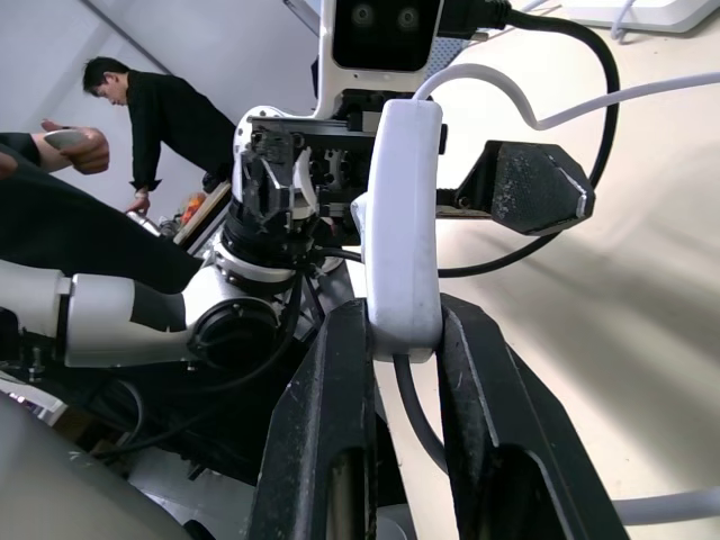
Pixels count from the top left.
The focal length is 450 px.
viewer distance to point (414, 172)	9 centimeters
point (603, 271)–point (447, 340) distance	21 centimeters
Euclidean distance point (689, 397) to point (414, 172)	17 centimeters
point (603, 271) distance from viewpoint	25 centimeters
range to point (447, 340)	8 centimeters
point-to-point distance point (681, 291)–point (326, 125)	19 centimeters
